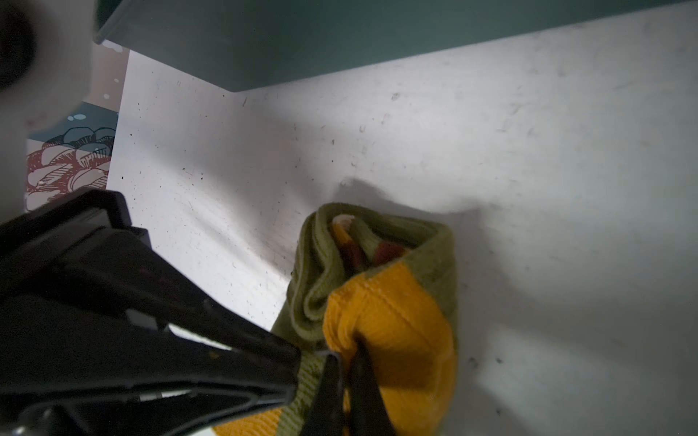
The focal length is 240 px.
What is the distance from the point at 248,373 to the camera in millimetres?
77

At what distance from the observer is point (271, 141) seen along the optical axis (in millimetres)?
166

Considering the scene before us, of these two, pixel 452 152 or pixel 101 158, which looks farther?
pixel 101 158

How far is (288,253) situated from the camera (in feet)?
0.492

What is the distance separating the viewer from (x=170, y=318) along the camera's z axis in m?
0.079

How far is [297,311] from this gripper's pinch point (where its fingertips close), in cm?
2.4

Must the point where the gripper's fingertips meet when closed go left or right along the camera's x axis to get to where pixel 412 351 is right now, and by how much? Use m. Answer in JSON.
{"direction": "right", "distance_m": 0.021}

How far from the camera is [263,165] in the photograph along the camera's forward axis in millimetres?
171

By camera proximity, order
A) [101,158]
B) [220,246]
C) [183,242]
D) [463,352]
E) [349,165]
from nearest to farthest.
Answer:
1. [463,352]
2. [349,165]
3. [220,246]
4. [183,242]
5. [101,158]

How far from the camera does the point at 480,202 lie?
0.088 meters

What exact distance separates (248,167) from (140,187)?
26.3cm

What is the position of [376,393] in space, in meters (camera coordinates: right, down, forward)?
(0.008, 0.046, 0.067)

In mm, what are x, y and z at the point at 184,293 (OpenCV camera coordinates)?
(-56, 26, 84)

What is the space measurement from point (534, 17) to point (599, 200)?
5.5 centimetres

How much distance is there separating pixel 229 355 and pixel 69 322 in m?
0.040

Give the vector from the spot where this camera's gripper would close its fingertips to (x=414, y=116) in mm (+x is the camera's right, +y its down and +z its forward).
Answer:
(30, -90, 10)

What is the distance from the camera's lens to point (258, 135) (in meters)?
0.176

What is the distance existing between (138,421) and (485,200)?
0.462 feet

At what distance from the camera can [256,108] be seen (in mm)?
180

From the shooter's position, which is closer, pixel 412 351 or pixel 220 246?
pixel 412 351

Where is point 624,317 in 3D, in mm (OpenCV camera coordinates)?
(77, 27, 68)

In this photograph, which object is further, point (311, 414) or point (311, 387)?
point (311, 387)

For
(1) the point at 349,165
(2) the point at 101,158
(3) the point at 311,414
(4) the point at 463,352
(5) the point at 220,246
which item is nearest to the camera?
(3) the point at 311,414

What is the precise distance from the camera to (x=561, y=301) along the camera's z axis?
7.6 cm

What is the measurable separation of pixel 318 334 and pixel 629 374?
0.298 ft

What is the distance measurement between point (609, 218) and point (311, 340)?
0.100m

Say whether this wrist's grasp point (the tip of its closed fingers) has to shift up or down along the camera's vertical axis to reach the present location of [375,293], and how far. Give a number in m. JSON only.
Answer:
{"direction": "up", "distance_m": 0.028}
